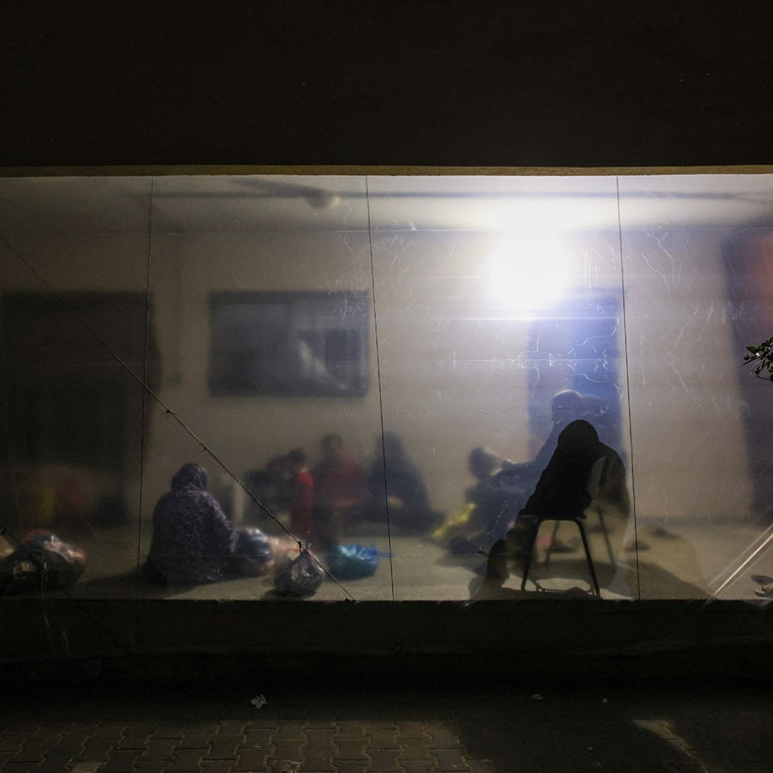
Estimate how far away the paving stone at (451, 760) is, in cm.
310.4
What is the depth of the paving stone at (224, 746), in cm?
323.2
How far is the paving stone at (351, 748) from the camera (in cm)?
321.9
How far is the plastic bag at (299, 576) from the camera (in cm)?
384.0
